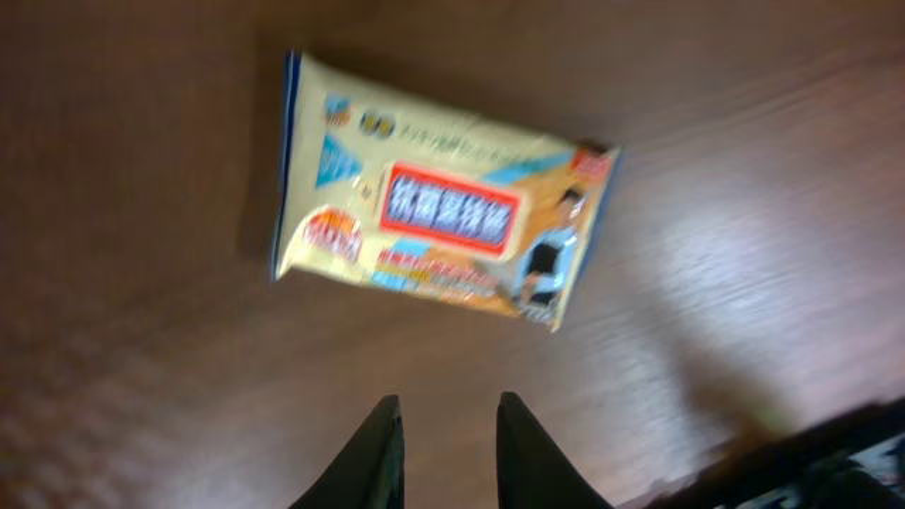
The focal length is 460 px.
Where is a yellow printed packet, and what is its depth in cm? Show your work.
Position in the image: (444, 202)
Endpoints: (283, 164), (586, 248)
Size in pixels = √((586 − 283)² + (248 − 164)²) = 314 px
True size ≈ 21.3 cm
Distance from the camera = focal length × true size / size in pixels = 460 × 21.3 / 314 = 31.2 cm
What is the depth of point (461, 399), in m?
0.368
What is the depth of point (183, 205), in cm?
29.8
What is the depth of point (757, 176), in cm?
36.3
